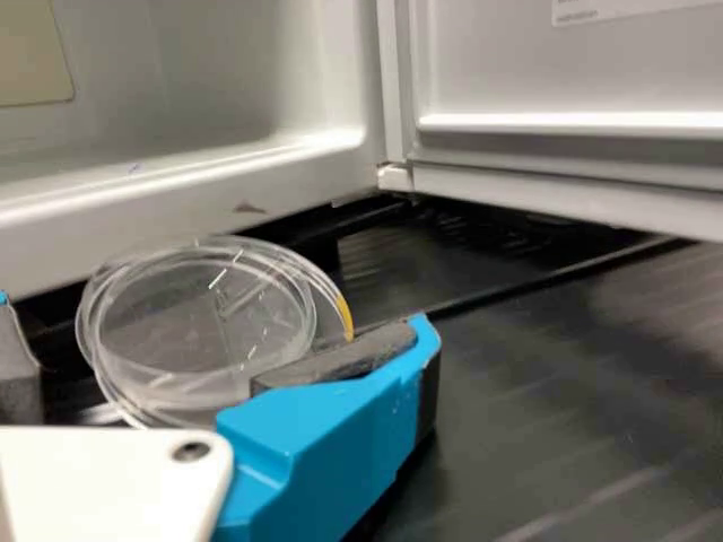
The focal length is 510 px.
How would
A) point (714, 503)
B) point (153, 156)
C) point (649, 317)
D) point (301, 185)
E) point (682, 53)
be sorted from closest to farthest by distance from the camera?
point (714, 503) → point (682, 53) → point (649, 317) → point (301, 185) → point (153, 156)

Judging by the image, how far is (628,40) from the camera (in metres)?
0.20

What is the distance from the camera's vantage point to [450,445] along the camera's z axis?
0.519ft

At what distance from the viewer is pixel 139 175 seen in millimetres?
264

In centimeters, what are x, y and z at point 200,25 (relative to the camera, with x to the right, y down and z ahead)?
(-13.2, -20.3, 42.8)

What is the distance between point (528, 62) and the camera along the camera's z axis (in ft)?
0.78

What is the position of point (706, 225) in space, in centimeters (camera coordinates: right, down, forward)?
(13.2, -1.6, 19.3)

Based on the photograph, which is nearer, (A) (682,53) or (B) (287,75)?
(A) (682,53)

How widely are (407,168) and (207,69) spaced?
0.22 meters

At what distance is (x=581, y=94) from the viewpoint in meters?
0.22

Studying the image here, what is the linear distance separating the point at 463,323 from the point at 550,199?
76 mm

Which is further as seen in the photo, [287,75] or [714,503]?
[287,75]

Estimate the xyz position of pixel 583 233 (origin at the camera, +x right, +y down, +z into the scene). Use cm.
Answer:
(14.3, -2.2, 32.5)

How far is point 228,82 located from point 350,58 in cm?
14.6

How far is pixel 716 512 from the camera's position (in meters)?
0.12

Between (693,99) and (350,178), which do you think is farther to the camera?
(350,178)

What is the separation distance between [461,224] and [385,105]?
0.10 m

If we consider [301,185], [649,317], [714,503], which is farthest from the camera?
[301,185]

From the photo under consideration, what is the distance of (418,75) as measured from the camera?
29.2 cm

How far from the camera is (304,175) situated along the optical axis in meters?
0.30

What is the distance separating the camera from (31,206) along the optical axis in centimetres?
20.9

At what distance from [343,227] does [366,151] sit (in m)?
0.06

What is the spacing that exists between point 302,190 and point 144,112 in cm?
26.1
